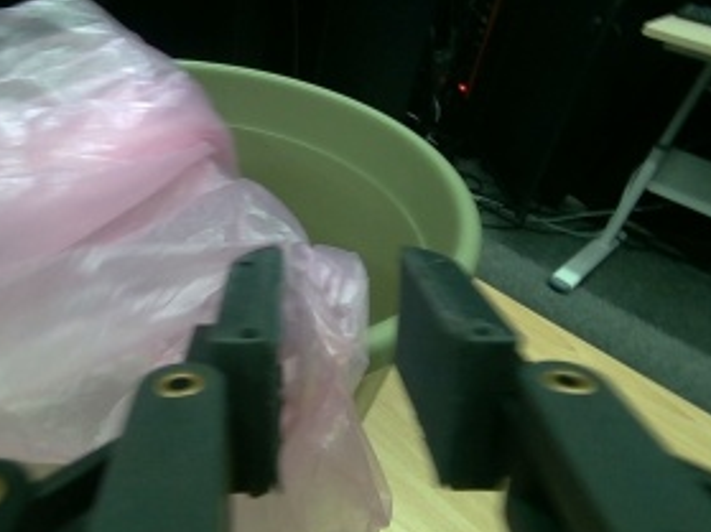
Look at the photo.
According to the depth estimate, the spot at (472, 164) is 2.29 meters from the camera.
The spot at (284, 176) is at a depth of 0.31 meters.
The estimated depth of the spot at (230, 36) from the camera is 1.61 meters.
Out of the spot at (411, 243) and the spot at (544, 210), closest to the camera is the spot at (411, 243).
